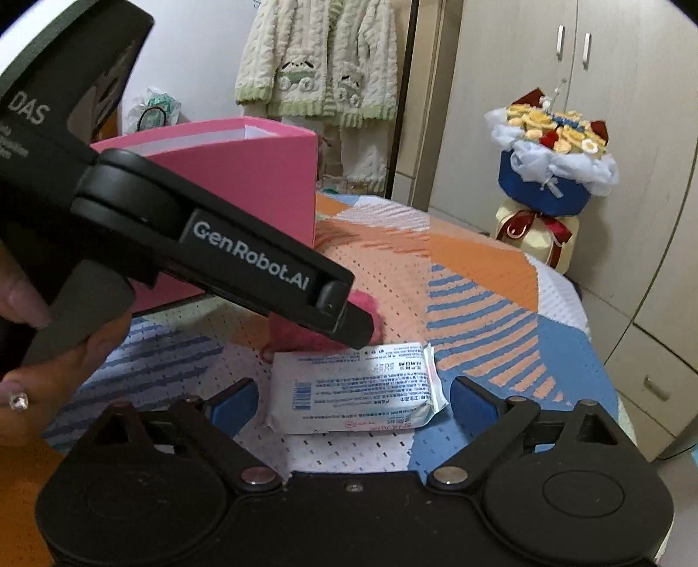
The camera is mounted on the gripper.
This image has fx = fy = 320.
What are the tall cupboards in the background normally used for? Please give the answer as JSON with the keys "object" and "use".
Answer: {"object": "cupboard", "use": "storing clothes and household items"}
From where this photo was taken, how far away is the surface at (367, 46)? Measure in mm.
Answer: About 835mm.
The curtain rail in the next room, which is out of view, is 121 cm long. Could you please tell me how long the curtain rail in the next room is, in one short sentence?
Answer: The curtain rail is 121 cm long.
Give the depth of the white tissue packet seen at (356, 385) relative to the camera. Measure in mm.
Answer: About 149mm.
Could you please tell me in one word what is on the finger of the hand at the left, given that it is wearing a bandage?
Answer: Ring
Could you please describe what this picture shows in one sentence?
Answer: A black gripper is positioned around a small packet on a table with a colourful patterned cloth, with a hand holding another black device, an open box, a bouquet-like decoration and some cupboards also in view.
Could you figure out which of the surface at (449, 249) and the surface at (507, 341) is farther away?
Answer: The surface at (449, 249).
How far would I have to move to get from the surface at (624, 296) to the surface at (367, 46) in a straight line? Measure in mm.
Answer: About 1081mm.
